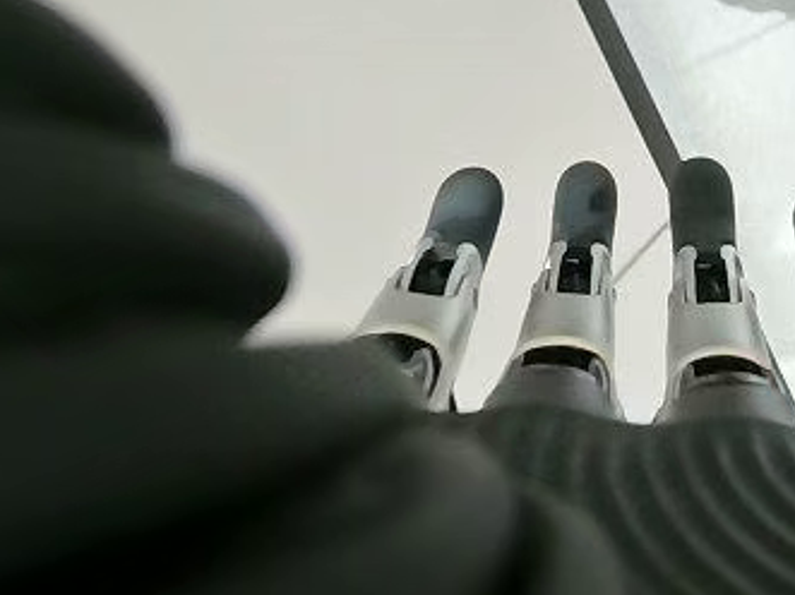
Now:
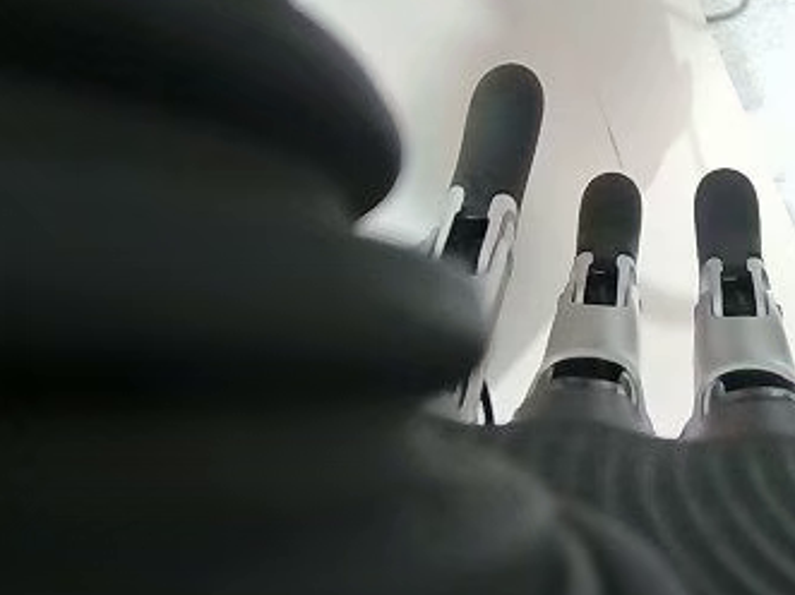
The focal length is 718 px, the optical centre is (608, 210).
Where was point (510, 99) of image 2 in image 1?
moved
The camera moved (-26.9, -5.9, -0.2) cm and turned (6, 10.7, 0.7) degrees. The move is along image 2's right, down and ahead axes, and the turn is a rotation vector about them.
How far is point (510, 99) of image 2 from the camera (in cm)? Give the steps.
Same point in image 1: it moved, so can't triangulate
Depth: about 13.7 cm
